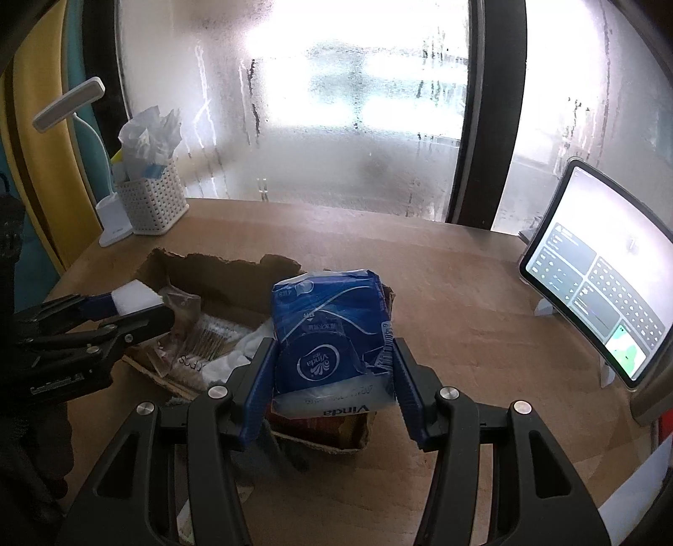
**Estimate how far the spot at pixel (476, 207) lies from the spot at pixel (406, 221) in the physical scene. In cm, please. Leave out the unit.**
12

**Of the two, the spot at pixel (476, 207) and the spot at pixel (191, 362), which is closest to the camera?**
spot at pixel (191, 362)

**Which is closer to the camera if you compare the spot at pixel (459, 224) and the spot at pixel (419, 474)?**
spot at pixel (419, 474)

